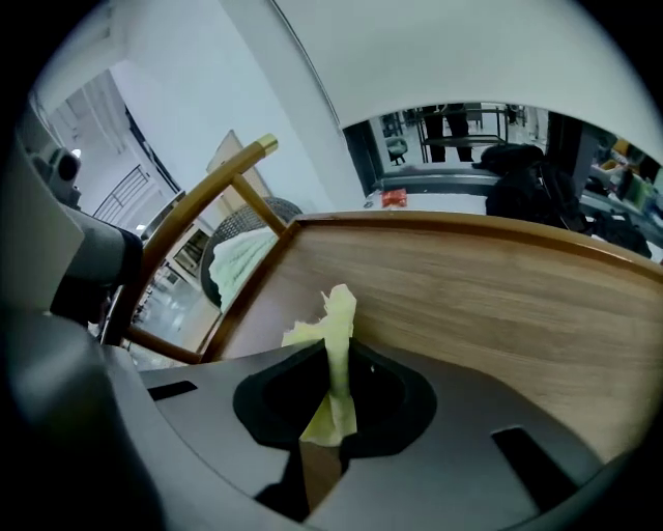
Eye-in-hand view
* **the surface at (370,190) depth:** 75 centimeters
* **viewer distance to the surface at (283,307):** 16 centimeters
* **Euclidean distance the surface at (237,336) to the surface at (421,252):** 22 centimeters
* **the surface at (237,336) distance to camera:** 16 centimeters
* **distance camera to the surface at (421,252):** 12 centimeters
